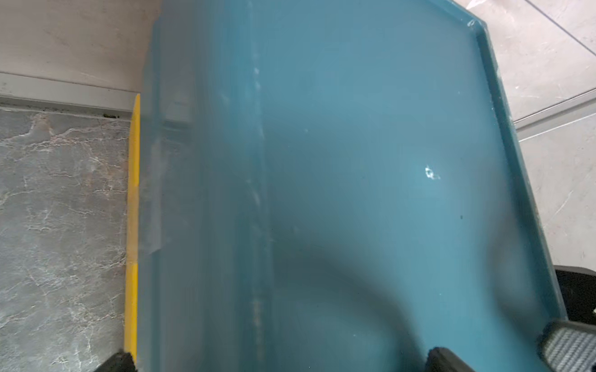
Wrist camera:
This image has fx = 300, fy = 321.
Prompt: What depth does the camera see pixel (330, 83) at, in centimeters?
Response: roughly 10 cm

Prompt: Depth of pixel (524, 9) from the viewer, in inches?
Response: roughly 12 in

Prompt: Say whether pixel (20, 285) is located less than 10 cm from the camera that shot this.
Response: no

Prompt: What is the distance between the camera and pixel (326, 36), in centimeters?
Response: roughly 11 cm

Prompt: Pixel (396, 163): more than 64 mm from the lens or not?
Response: yes

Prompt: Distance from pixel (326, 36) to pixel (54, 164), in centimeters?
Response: roughly 24 cm

